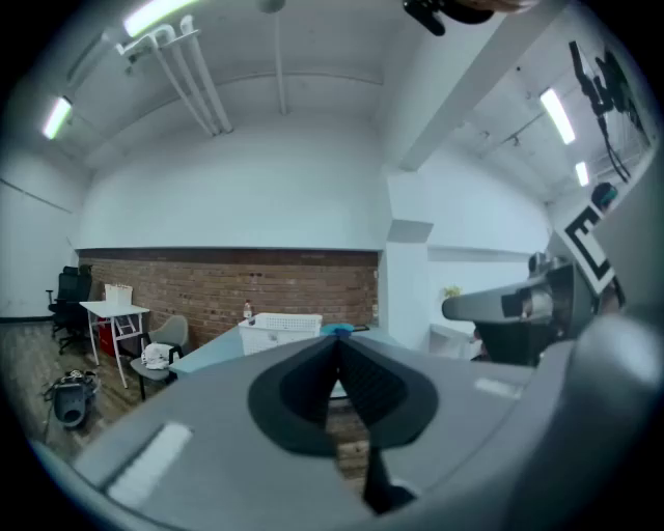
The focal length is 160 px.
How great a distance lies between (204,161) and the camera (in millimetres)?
1235

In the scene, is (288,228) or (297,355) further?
(288,228)

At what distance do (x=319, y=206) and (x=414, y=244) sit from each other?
901mm

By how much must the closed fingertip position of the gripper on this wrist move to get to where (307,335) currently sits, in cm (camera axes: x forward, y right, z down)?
(47.9, -11.2, 24.8)

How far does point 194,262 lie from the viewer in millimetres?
1225

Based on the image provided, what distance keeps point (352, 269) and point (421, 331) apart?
0.83 metres

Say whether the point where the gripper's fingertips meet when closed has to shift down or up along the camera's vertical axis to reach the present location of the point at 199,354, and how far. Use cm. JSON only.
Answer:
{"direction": "down", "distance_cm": 42.0}

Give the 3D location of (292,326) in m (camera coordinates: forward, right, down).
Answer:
(0.820, -0.232, 0.367)

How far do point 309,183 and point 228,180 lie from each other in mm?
792

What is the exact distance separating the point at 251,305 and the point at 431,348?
71.16 inches

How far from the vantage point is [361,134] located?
149.7 cm

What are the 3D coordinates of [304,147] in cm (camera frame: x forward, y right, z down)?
(137.8, -29.6, -114.7)

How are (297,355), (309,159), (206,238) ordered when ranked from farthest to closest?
(309,159) > (206,238) > (297,355)

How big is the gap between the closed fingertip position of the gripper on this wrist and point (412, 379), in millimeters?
63

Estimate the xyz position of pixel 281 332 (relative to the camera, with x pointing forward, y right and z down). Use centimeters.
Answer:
(58.7, -21.1, 29.3)

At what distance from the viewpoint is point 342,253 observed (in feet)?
4.65

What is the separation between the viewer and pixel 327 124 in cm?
146.3

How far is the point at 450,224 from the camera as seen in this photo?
1443 millimetres

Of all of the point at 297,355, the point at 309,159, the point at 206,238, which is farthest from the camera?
the point at 309,159

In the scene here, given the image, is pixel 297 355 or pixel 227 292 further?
pixel 227 292

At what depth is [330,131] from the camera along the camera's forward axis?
145.2 cm

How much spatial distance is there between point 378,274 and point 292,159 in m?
1.39

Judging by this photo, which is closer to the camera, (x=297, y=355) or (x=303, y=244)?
(x=297, y=355)

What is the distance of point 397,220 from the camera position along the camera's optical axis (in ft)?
3.75

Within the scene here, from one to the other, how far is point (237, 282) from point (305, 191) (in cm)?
101.8

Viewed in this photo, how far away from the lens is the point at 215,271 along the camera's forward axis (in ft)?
4.09

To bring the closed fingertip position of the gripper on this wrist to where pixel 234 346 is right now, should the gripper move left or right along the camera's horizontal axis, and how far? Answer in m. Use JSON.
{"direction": "left", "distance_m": 0.581}
